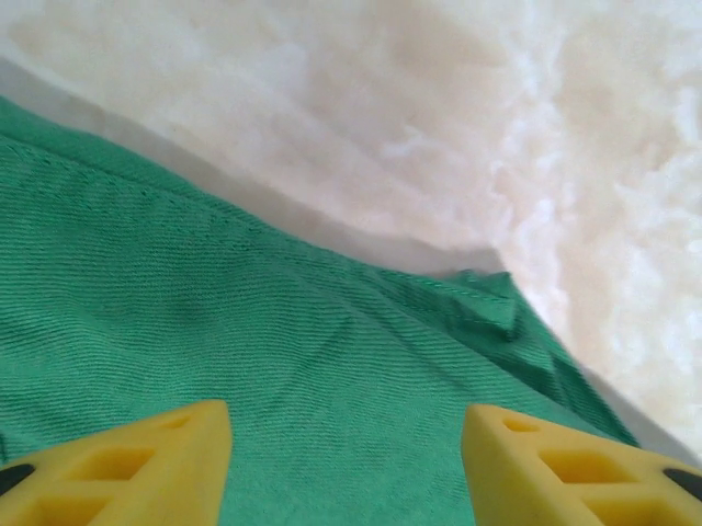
Q: Compared with the jaws, is the green cloth at (274,329) on the left or the right? Not visible? Then just say "unknown".
A: left
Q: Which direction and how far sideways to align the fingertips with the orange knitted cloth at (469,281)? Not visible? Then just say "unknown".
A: unknown
